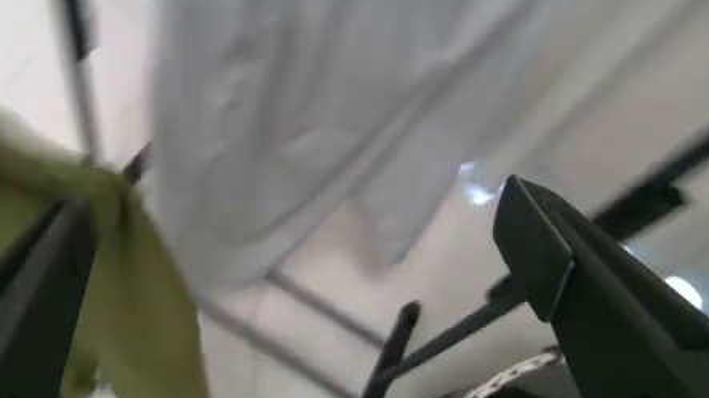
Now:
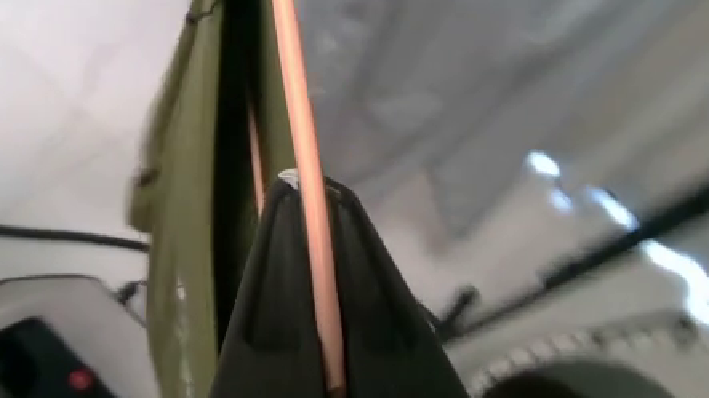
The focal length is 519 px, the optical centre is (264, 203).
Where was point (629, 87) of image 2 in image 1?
[526, 78]
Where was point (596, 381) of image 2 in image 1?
[555, 383]
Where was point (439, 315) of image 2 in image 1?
[384, 337]
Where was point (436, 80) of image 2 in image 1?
[345, 112]
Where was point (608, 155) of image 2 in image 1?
[518, 147]
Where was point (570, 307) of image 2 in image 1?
hidden
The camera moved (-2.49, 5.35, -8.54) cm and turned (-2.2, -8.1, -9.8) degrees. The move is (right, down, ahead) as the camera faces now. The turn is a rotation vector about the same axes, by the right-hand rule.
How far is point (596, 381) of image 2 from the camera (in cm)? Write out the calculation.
Match in image 1: (555, 383)
Lens distortion: small
With the camera's turn undone = (555, 383) rotated by (2.2, 8.1, 9.8) degrees = (617, 433)
Shift in y = 433 − 381 = 52 px
Pixels from centre = 433 − 203 = 230 px
Depth = (focal length × move down − pixels from centre × move ahead) / shift = (519 × 5.35 − 230 × (-8.54)) / 52 = (2776.65 − (-1964.2)) / 52 = 4740.85 / 52 = 91.2 cm
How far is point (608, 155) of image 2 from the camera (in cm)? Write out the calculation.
Match in image 1: (518, 147)
Lens distortion: small
With the camera's turn undone = (518, 147) rotated by (2.2, 8.1, 9.8) degrees = (626, 176)
Shift in y = 176 − 155 = 21 px
Pixels from centre = 176 − 203 = -27 px
Depth = (focal length × move down − pixels from centre × move ahead) / shift = (519 × 5.35 − (-27) × (-8.54)) / 21 = (2776.65 − 230.58) / 21 = 2546.07 / 21 = 121.2 cm
